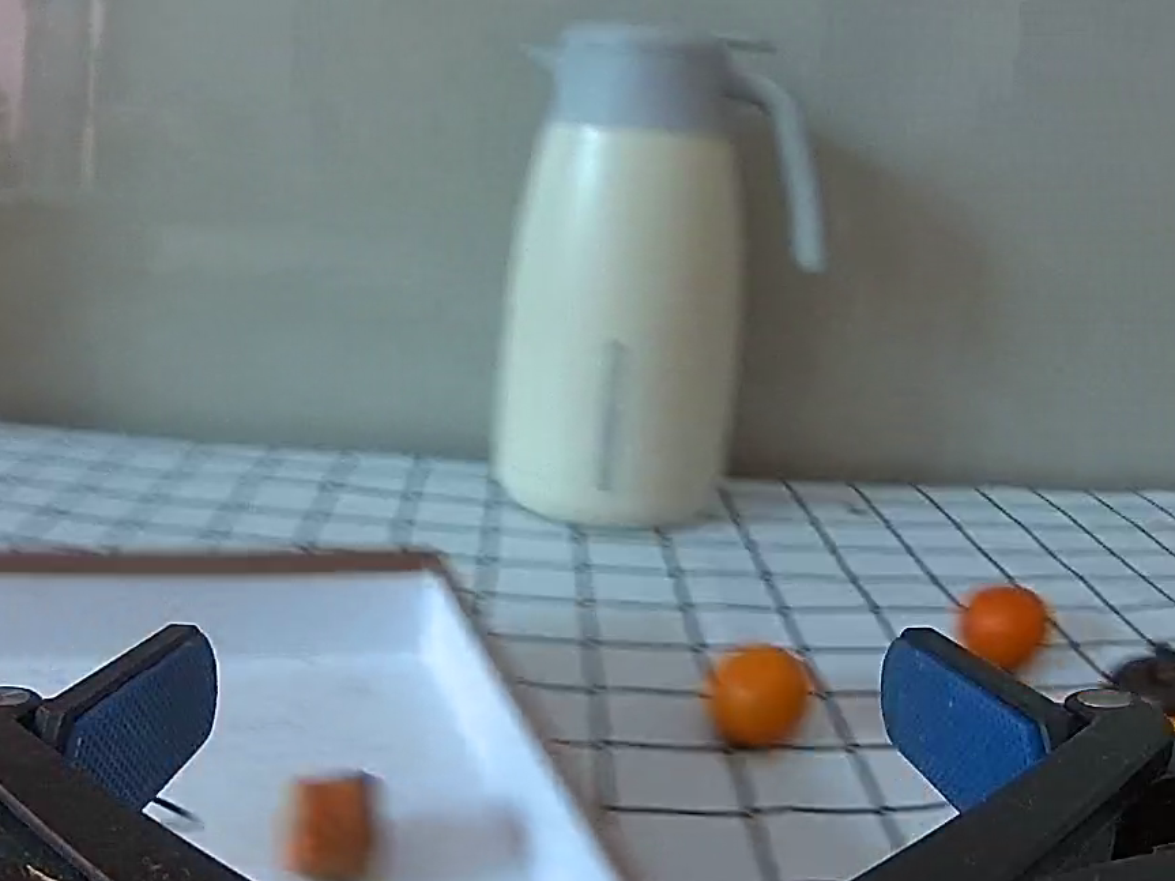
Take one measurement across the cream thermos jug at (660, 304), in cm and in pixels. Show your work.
Real span ≈ 27.0 cm
Endpoints: (628, 525), (699, 36)
Span in pixels = √((699 − 628)² + (525 − 36)²) = 494 px
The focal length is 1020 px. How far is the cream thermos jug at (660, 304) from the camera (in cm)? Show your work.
Depth = focal length × real span ÷ span in pixels = 1020 × 27.0 ÷ 494 = 55.7 cm
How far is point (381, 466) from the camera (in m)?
0.636
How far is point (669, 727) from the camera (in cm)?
37.1
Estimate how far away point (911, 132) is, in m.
0.647
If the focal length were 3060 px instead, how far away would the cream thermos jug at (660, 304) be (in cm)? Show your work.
Depth = focal length × real span ÷ span in pixels = 3060 × 27.0 ÷ 494 = 167.2 cm
